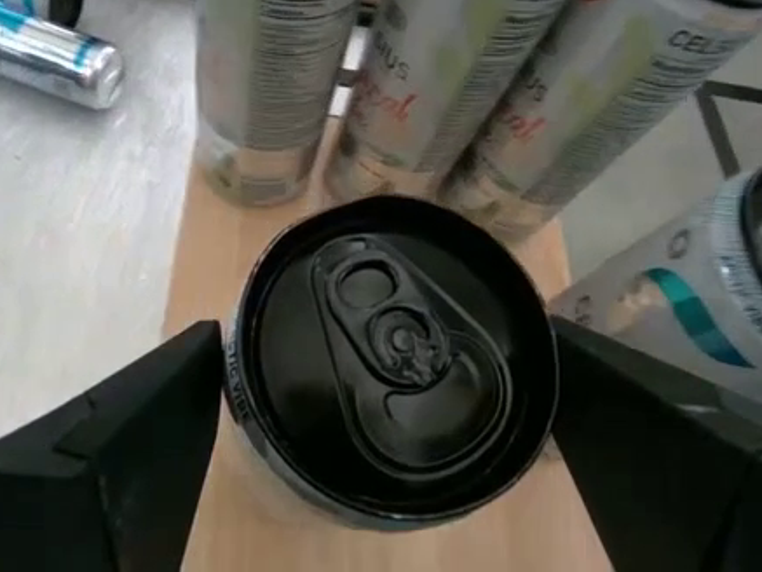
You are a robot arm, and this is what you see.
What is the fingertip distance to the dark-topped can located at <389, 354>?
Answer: 0.9 centimeters
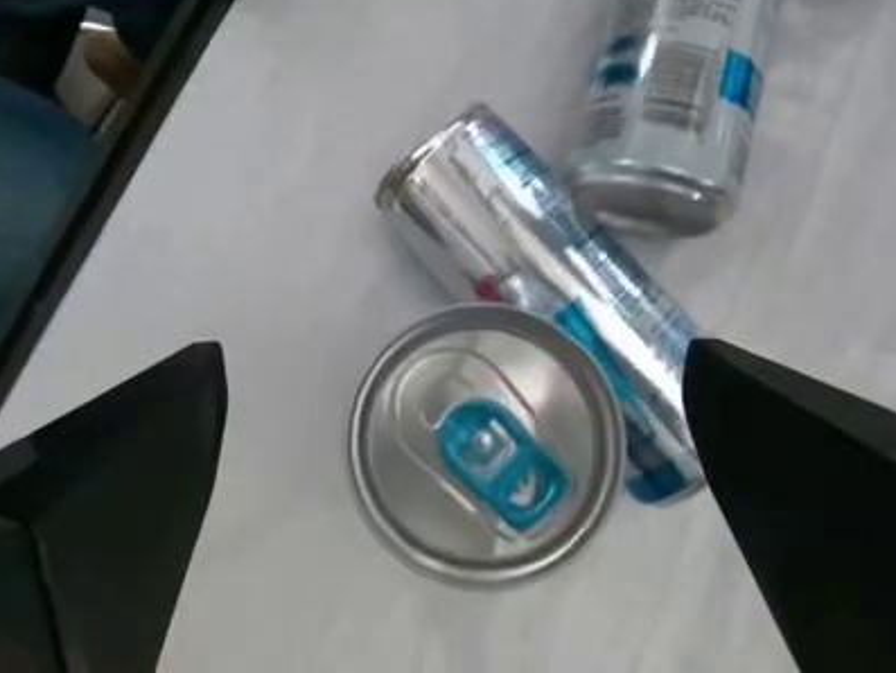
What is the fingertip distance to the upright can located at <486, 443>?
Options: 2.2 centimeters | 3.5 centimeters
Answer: 3.5 centimeters
